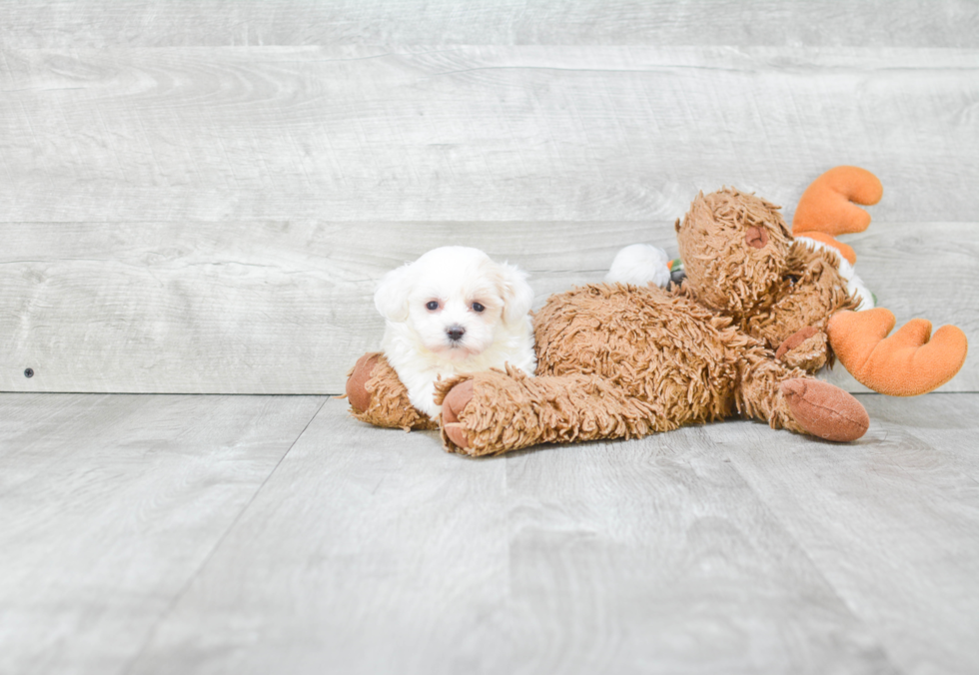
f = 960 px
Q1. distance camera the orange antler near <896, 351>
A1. Close to 65.7 cm.

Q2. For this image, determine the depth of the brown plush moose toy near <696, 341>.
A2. 68.4 cm from the camera.

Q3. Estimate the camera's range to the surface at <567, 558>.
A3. Estimated at 49.7 cm.

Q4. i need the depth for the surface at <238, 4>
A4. About 78.0 cm.

